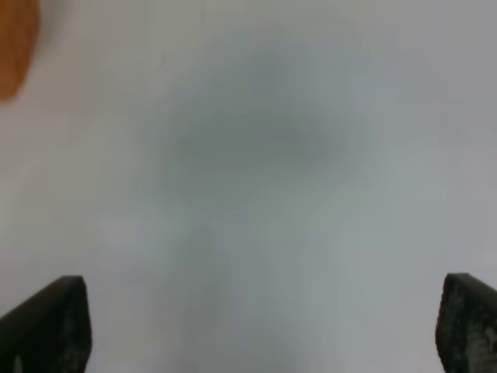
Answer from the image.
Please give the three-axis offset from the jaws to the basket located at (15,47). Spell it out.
Eighteen centimetres left / three centimetres up / thirty centimetres forward

